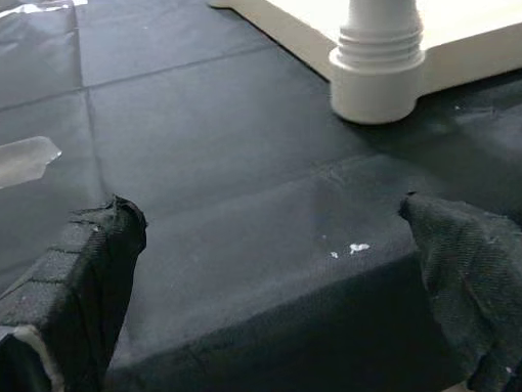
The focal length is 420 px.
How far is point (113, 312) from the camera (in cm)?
8.2
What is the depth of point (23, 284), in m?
0.067
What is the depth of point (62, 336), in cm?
6.4
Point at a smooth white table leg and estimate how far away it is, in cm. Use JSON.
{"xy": [378, 57], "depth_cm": 23.3}
